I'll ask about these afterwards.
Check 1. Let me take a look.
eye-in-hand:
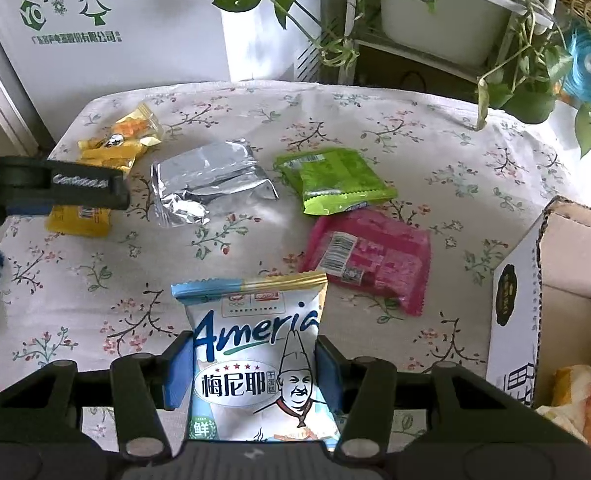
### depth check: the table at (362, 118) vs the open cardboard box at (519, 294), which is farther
The table, it's more distant.

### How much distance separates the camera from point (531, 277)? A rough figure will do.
Close to 179 millimetres.

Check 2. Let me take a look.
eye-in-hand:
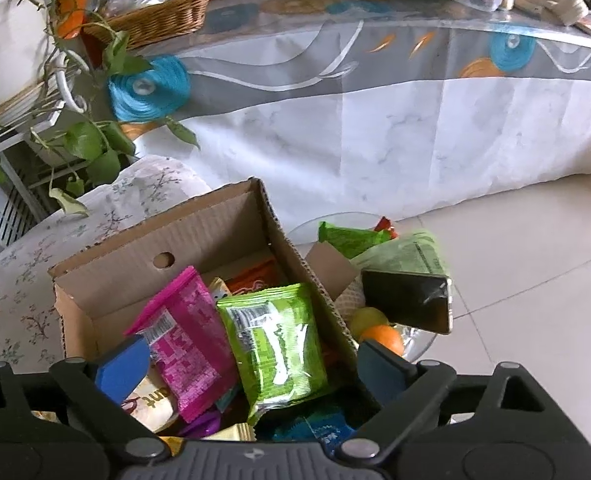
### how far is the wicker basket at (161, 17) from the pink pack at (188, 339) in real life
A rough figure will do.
Looks like 418 millimetres.

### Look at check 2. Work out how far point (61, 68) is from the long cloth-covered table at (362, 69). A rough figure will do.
The distance is about 391 millimetres.

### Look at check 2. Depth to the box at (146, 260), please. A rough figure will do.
Depth: 288 millimetres.

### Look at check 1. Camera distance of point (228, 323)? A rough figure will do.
Depth: 136 millimetres.

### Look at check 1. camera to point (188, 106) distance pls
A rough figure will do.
356 millimetres or so.

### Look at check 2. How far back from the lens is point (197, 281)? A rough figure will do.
252 millimetres.

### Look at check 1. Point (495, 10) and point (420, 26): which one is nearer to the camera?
point (495, 10)

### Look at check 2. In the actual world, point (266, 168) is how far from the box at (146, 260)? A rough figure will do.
I'd say 314 millimetres.

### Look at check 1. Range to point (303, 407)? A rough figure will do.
Looks like 125 millimetres.

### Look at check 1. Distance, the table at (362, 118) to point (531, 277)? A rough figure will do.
229 millimetres or so.

